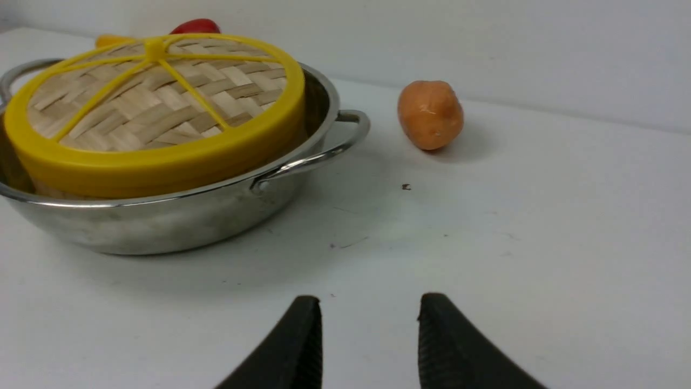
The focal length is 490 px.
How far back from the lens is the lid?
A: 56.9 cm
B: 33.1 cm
B
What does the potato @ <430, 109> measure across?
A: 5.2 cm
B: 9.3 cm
A
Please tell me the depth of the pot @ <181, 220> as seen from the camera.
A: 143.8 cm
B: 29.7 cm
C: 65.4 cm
B
